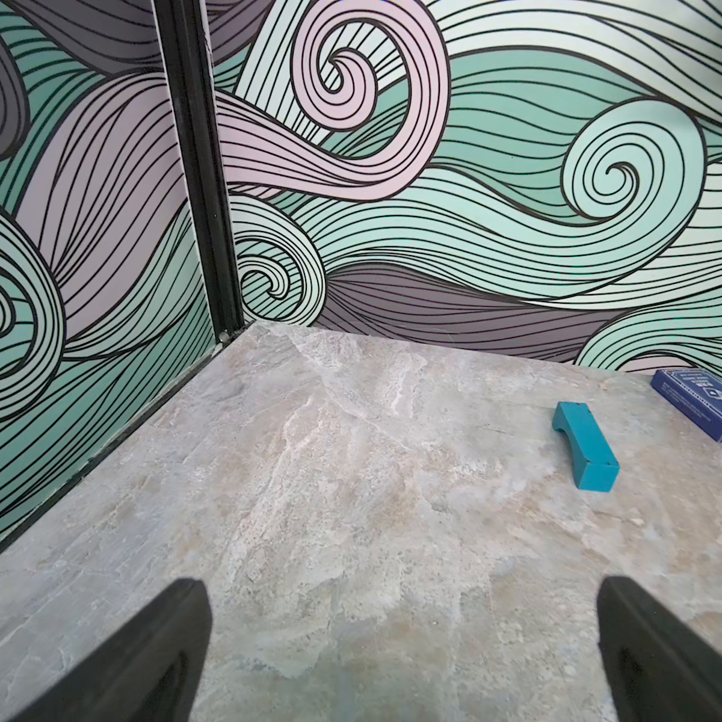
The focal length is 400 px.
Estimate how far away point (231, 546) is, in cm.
25.1
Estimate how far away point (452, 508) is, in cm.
28.3
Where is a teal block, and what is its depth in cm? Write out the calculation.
Position in the image: (595, 462)
Edge pixels: (567, 402), (604, 491)
Span in the image = √((604 - 567)² + (491 - 402)²) = 96 px
Physical span ≈ 7.4 cm
Distance = focal length × physical span / span in the image = 400 × 7.4 / 96 = 30.8 cm
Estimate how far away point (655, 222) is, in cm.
42.4
